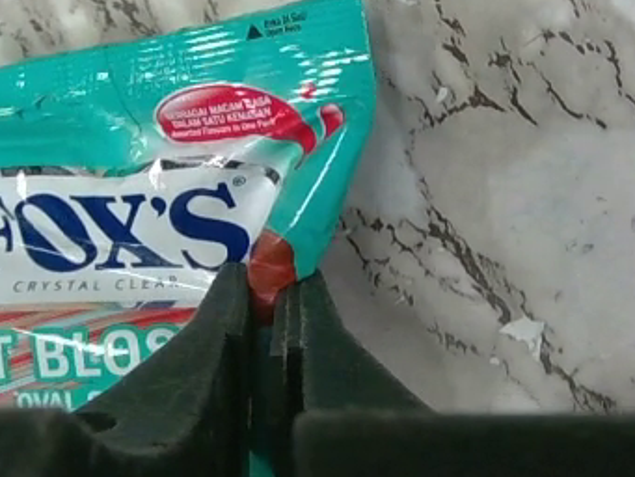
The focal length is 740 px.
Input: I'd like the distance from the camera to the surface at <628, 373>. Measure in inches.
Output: 6.4
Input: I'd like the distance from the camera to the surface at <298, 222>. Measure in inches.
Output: 5.2
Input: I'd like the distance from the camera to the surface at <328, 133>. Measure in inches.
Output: 5.2
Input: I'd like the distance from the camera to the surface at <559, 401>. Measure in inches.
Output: 6.7
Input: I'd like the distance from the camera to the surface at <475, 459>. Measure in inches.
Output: 1.3
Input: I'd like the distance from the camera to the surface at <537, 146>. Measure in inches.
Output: 5.8
